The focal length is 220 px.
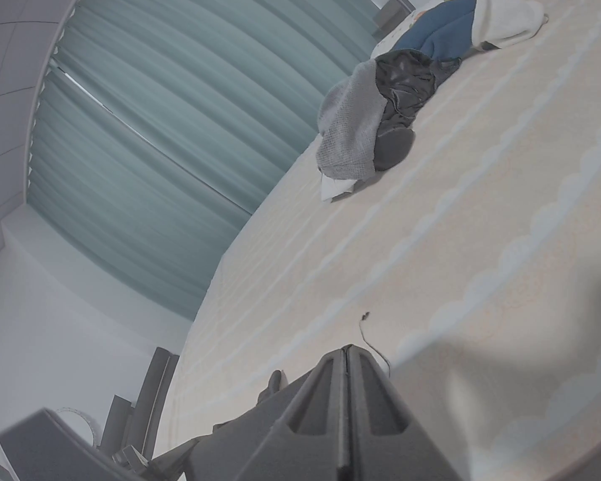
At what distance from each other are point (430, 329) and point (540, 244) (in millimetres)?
82

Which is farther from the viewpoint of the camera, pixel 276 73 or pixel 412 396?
pixel 276 73

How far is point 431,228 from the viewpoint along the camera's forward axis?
153mm

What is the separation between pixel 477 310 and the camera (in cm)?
9.3

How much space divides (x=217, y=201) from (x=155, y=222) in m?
0.628

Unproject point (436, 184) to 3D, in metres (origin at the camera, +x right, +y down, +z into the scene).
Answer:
(0.124, -0.052, 0.172)

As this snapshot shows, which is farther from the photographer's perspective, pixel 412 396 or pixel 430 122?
pixel 430 122

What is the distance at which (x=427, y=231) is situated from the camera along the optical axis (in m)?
0.156

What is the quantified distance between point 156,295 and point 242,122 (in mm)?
2000

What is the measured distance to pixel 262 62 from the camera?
1.135 metres

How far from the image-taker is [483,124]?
150 mm

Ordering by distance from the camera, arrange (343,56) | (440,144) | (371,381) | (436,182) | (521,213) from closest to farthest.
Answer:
(371,381), (521,213), (436,182), (440,144), (343,56)

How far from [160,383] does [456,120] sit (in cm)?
267.1

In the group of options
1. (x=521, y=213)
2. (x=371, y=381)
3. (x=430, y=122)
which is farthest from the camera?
(x=430, y=122)

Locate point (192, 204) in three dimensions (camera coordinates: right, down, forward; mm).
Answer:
(-850, -274, 1648)

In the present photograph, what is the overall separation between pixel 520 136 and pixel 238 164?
1.579 m

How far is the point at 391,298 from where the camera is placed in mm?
153

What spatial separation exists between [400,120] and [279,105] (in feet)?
4.133

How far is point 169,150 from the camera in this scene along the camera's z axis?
1.423m

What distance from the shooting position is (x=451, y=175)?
0.525ft

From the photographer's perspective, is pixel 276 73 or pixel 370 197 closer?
pixel 370 197

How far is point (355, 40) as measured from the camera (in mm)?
1038

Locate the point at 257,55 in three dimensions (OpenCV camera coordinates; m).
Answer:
(-0.314, -1.131, 1.109)
